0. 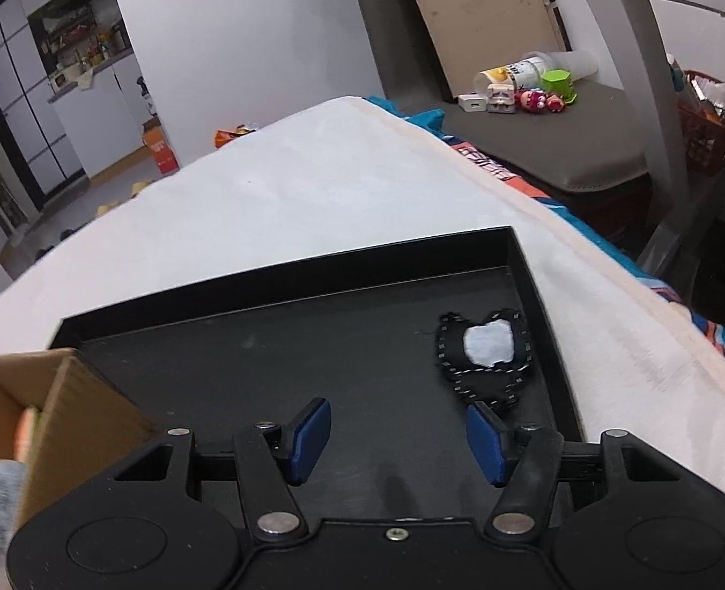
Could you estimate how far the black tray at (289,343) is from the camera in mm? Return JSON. {"answer_mm": 264}
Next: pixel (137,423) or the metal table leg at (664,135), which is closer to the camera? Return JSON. {"answer": "pixel (137,423)"}
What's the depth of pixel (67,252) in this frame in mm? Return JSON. {"answer_mm": 522}
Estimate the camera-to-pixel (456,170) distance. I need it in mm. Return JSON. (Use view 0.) {"answer_mm": 362}
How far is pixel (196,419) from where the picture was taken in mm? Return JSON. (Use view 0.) {"answer_mm": 241}
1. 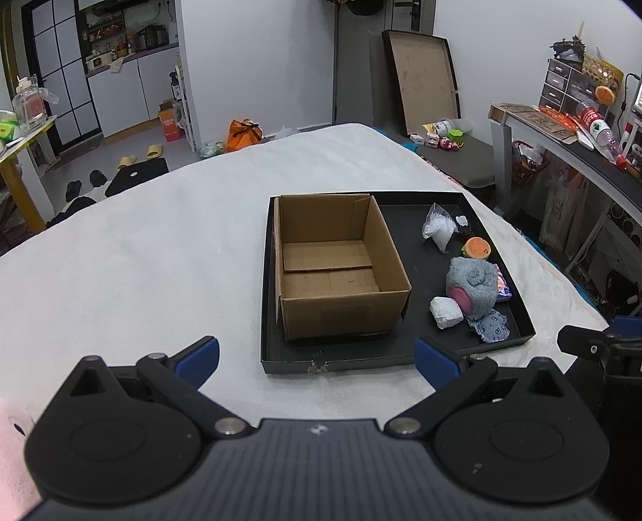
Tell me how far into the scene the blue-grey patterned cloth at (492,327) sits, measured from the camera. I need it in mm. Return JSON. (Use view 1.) {"answer_mm": 388}
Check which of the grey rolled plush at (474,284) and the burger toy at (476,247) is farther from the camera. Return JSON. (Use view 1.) {"answer": "burger toy"}
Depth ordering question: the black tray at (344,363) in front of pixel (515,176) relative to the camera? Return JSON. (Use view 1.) {"answer": true}
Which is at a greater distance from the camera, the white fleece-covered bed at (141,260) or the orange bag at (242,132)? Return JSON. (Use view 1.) {"answer": "orange bag"}
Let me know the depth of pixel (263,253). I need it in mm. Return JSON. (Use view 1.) {"answer_mm": 516}
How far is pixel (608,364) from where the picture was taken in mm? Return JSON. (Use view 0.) {"answer_mm": 194}
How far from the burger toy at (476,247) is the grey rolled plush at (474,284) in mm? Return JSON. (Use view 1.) {"answer_mm": 120}
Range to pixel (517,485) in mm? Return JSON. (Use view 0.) {"answer_mm": 64}
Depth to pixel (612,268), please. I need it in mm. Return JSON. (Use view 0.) {"answer_mm": 236}
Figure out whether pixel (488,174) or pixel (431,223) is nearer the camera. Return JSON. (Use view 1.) {"answer": "pixel (431,223)"}
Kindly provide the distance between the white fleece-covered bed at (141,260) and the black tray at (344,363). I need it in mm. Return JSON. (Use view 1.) {"answer_mm": 422}
